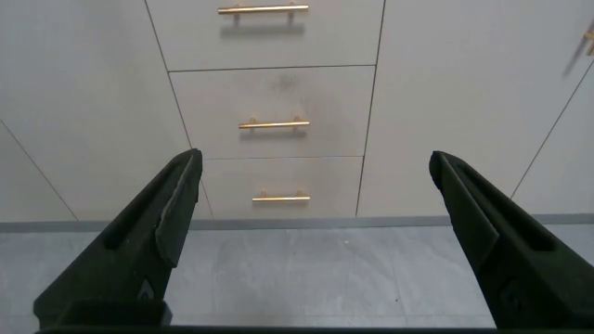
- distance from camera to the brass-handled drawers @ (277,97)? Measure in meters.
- 0.657m
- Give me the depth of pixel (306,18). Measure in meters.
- 0.548m
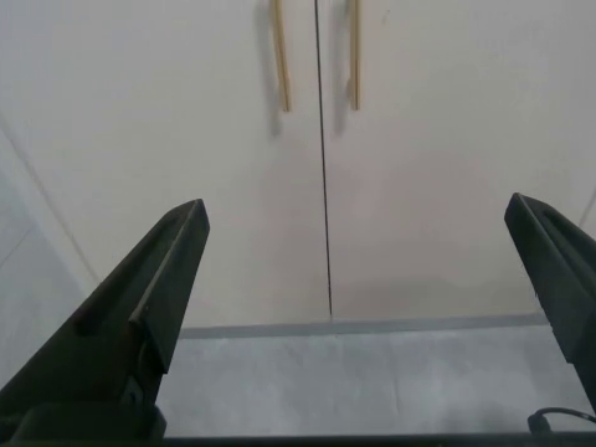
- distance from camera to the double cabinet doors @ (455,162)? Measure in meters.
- 0.558m
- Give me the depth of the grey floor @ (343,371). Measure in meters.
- 0.850m
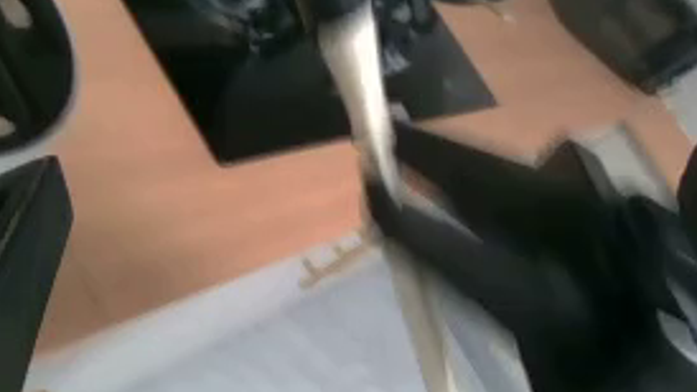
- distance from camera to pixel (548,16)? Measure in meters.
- 1.739m
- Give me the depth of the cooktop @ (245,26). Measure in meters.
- 0.898m
